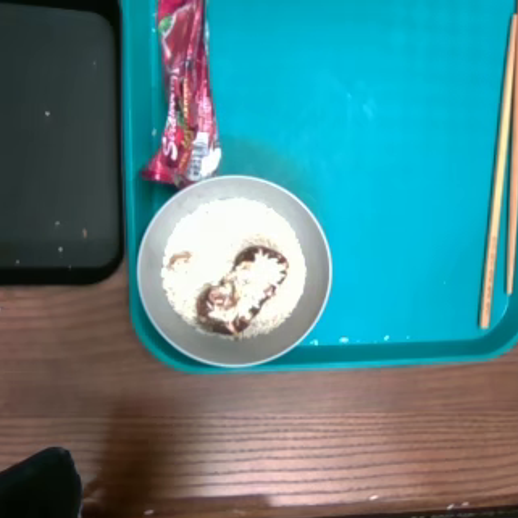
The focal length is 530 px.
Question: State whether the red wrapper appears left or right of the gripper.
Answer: Left.

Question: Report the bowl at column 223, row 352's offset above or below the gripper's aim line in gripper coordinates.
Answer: Down: 114mm.

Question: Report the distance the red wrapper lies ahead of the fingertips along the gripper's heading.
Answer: 251mm.

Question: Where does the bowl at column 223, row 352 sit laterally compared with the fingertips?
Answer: Left: 70mm.

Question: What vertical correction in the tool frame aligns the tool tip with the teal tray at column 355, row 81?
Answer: Up: 42mm.

